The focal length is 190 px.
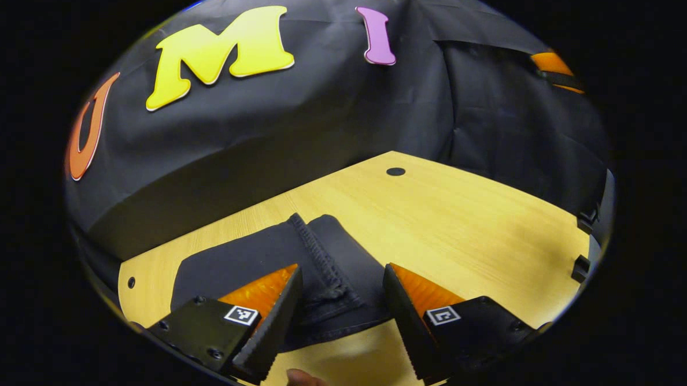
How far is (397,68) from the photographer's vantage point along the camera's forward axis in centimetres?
50.7

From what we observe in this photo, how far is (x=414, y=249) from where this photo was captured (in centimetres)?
26.2

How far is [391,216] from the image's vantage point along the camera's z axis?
0.352 m

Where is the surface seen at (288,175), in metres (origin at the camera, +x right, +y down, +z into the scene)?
(-0.153, -0.056, 0.501)

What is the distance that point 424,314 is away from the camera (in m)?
0.066

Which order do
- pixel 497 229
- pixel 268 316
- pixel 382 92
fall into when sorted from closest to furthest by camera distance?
1. pixel 268 316
2. pixel 497 229
3. pixel 382 92

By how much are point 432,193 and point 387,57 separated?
0.530 m

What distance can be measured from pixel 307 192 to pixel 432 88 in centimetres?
72.6

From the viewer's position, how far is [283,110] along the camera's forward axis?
0.391 meters

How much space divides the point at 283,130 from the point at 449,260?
46.4 centimetres

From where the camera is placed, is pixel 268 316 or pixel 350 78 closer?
pixel 268 316

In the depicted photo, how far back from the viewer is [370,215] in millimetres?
366

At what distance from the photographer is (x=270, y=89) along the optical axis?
0.347m

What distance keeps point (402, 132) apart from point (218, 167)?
0.636 meters

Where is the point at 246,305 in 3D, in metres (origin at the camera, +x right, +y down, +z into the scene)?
(-0.055, 0.071, 0.075)

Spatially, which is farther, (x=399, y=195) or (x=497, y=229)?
(x=399, y=195)

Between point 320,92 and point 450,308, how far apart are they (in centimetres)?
52.4

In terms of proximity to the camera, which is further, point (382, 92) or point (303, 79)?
point (382, 92)

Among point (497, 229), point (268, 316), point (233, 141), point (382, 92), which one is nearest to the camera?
point (268, 316)

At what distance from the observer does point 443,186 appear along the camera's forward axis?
41.5 cm

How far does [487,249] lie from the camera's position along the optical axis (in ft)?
0.716

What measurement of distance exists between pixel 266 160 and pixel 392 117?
1.491 ft

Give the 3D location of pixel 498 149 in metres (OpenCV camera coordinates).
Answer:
(0.719, -0.234, 0.613)
